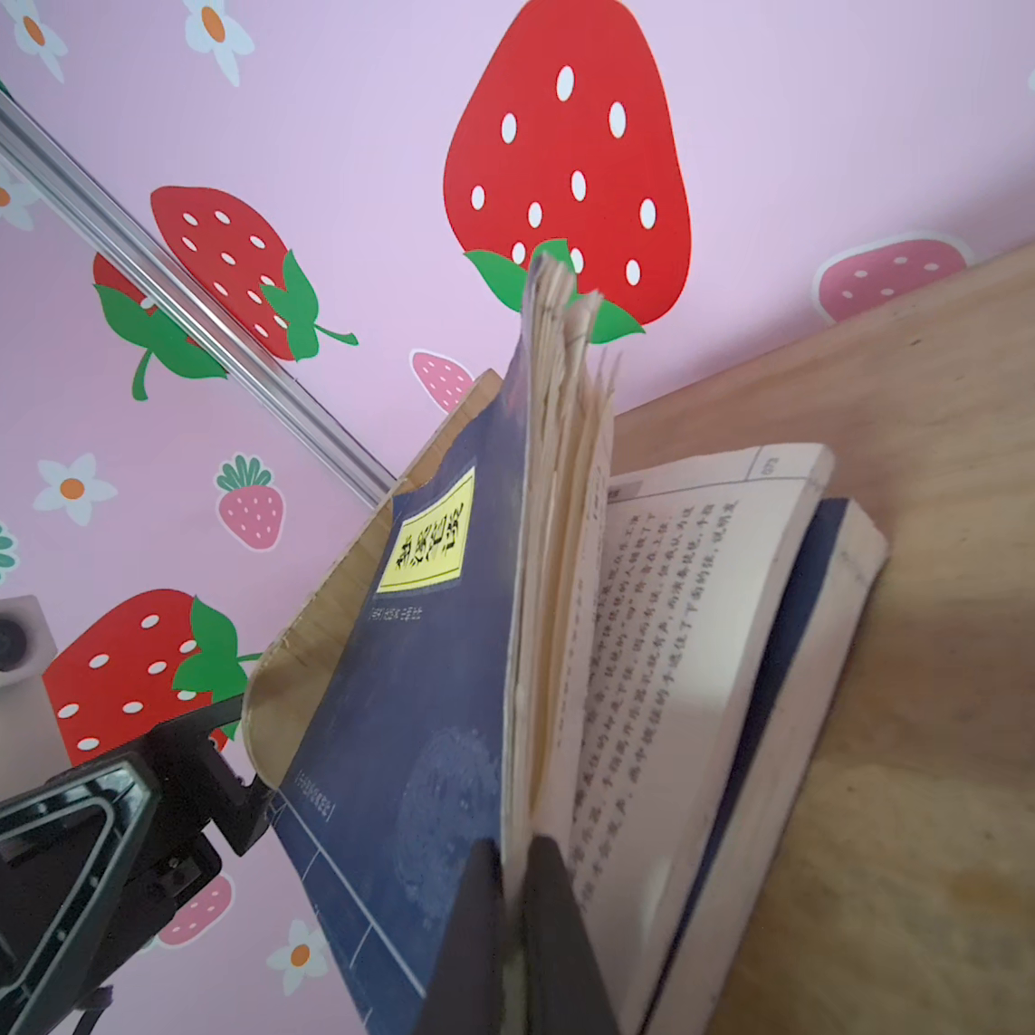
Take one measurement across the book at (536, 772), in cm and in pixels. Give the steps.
True span ~ 13.4 cm
Endpoints: (364, 1023), (761, 446)
Apparent span = sqrt((761 - 364)**2 + (1023 - 446)**2) = 700 px
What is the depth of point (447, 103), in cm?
36.0
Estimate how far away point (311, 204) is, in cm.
47.4
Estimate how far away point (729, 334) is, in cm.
37.5
